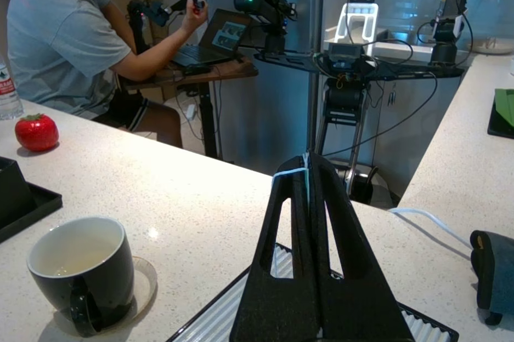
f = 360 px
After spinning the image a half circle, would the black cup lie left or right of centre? right
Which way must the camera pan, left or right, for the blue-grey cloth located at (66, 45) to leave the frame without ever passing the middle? right
